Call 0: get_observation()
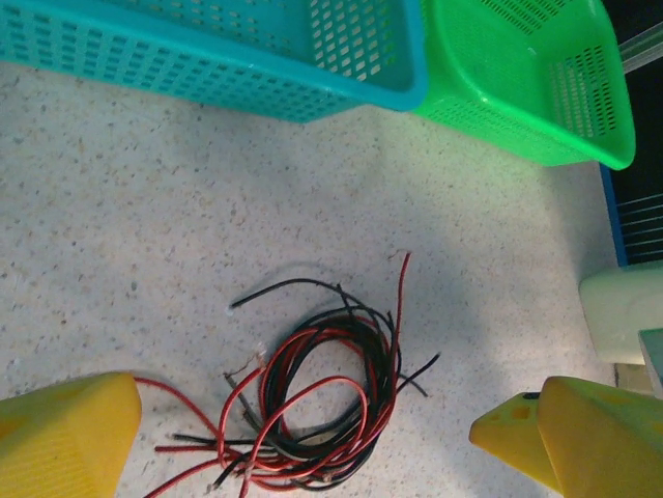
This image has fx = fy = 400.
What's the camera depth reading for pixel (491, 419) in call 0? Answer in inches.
approx. 8.9 inches

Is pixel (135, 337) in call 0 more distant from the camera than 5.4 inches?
yep

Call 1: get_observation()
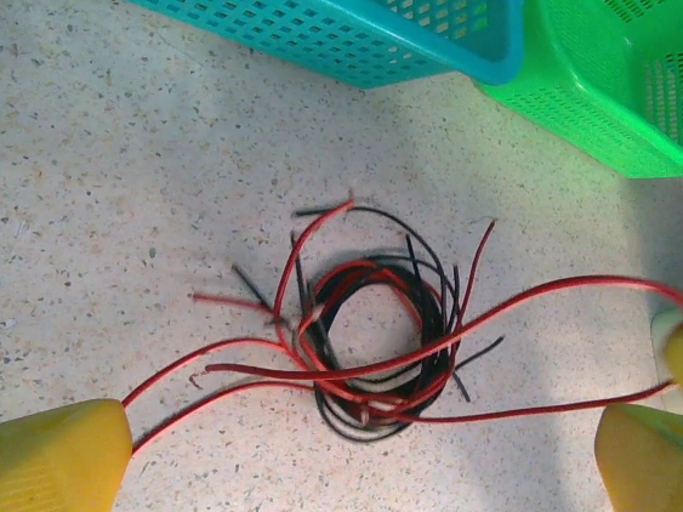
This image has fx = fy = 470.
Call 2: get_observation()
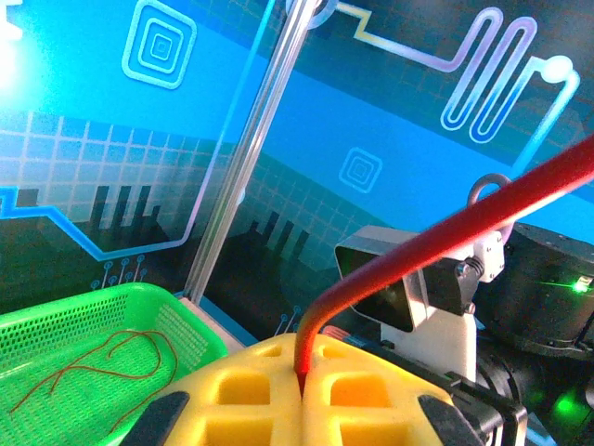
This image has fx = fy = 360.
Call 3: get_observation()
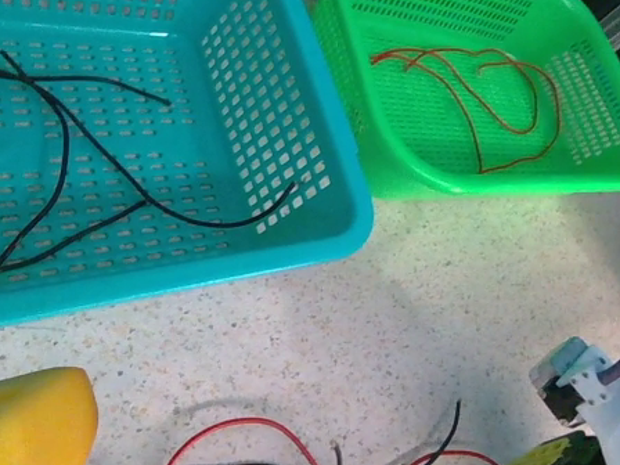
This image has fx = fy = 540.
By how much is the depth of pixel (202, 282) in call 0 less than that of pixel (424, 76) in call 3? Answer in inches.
10.7 inches

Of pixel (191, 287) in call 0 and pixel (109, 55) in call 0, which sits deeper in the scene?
pixel (191, 287) in call 0

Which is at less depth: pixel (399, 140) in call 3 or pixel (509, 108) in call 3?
pixel (399, 140) in call 3

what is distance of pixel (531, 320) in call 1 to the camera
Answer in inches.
approx. 16.5 inches

